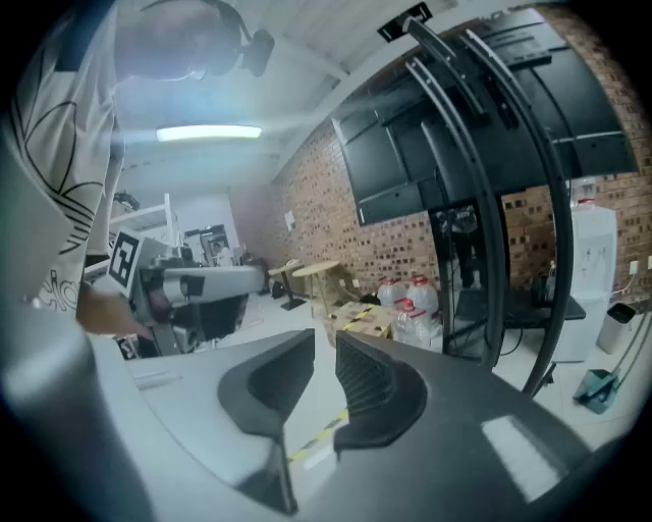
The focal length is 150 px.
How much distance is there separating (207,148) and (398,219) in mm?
2707

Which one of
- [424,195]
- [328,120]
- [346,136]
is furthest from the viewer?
[328,120]

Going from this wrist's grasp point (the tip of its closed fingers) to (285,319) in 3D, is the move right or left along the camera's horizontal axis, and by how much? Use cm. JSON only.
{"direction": "left", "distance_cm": 65.6}

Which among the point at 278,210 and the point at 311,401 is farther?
the point at 278,210

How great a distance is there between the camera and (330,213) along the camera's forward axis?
1.818 metres

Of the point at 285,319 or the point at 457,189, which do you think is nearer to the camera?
the point at 457,189

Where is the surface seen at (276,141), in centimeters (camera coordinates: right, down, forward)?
(-83.0, -188.1, 207.5)

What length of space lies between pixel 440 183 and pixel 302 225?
2.076m

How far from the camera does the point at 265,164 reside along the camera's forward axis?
2.450 m

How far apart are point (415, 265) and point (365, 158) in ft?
3.326

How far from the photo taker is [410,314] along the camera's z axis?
0.800 m

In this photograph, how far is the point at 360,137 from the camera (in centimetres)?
60.5

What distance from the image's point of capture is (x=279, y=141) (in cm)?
209.6

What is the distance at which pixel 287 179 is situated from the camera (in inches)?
89.33

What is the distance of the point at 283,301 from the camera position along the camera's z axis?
10.135ft

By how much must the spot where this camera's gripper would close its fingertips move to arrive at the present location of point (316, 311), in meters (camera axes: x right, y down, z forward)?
(-0.171, 0.771, 2.172)

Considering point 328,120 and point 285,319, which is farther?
point 285,319

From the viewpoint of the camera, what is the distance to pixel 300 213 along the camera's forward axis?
2.272 metres

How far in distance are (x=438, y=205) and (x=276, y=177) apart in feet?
8.972

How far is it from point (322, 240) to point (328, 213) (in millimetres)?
387

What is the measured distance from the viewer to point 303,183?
2021mm

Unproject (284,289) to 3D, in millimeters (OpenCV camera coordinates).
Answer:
(-971, 706, 3352)

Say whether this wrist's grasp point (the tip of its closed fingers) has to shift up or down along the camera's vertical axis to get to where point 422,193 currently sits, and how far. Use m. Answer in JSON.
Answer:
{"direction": "up", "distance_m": 0.287}

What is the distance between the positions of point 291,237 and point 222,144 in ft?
6.069

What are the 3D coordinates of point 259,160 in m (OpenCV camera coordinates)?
(-1.208, -1.707, 2.318)

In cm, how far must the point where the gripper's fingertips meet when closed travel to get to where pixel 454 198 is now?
56.4

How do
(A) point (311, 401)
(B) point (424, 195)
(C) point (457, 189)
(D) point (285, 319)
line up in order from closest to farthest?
(C) point (457, 189) → (B) point (424, 195) → (A) point (311, 401) → (D) point (285, 319)
